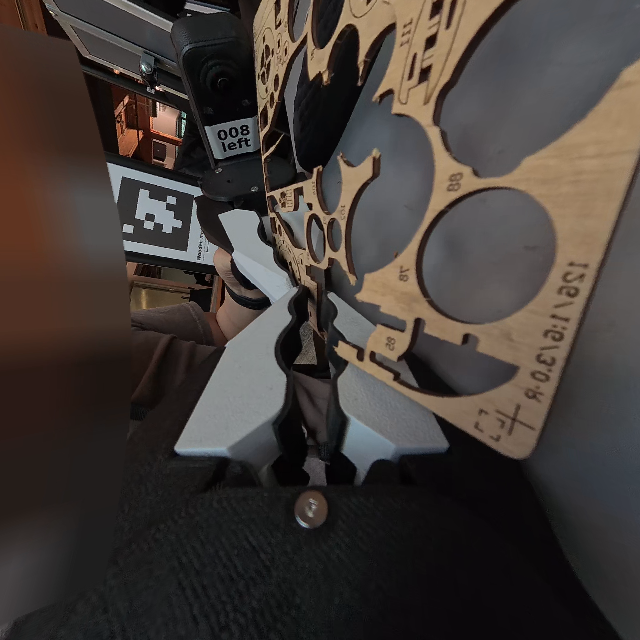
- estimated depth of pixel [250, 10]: 526 millimetres.
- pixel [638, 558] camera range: 49 millimetres.
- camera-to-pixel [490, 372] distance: 77 millimetres.
